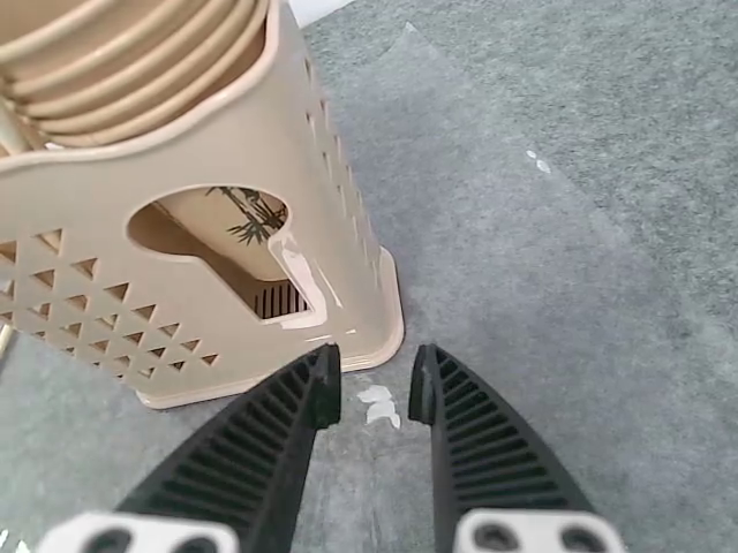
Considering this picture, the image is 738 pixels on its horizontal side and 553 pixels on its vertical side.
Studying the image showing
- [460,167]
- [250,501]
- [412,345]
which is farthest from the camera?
[460,167]

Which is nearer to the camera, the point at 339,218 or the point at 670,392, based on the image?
the point at 339,218

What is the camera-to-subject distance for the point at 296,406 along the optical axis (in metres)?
0.108

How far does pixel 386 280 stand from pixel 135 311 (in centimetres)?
12.1

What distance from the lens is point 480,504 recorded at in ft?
0.277

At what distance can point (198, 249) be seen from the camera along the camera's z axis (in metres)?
0.182

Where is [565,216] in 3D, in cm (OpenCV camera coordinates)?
(9.8, -3.2, 27.5)

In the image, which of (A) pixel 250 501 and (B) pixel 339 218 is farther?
(B) pixel 339 218

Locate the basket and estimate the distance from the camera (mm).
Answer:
(334, 219), 177 mm

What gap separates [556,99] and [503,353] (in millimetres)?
175

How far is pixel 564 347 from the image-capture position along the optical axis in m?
0.236

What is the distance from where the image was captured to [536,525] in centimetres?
7.6

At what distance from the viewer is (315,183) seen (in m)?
0.160

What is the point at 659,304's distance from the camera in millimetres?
235

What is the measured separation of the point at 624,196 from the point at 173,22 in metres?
0.235

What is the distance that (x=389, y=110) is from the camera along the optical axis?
14.24 inches

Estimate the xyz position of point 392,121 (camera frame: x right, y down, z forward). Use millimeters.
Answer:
(9, -106, 355)

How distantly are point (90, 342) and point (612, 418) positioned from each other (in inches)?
8.41
